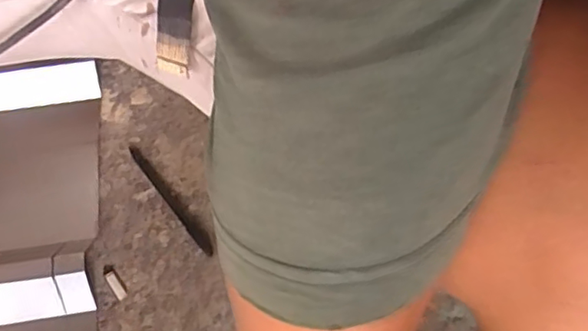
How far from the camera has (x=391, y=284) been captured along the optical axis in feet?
0.592

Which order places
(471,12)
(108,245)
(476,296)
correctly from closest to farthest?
(471,12) → (476,296) → (108,245)

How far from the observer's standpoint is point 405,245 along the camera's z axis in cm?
17.7

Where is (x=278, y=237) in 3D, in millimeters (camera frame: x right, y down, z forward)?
(-5, 23, 178)

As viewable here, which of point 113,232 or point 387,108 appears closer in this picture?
point 387,108

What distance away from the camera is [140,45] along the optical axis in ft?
1.313

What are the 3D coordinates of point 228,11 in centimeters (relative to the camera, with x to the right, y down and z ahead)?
(-1.9, -4.4, 16.5)

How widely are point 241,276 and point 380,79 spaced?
8.8 cm

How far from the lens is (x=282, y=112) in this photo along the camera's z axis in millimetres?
160

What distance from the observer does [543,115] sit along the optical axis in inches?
7.79

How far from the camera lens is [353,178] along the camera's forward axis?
0.160 metres

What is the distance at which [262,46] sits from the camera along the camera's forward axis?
0.514 ft

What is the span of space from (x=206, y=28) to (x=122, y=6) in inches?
3.58

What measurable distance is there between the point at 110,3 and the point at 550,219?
1.089ft

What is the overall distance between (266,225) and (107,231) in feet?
1.508

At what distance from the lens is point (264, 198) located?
174 millimetres

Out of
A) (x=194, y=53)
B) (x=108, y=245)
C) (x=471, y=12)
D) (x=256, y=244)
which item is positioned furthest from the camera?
(x=108, y=245)

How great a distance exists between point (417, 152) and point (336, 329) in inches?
2.59

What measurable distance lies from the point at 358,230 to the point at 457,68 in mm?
54

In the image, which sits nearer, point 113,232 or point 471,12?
point 471,12

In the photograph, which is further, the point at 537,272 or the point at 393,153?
the point at 537,272

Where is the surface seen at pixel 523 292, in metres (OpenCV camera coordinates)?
(0.083, 0.046, 0.204)

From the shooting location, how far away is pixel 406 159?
15.8cm
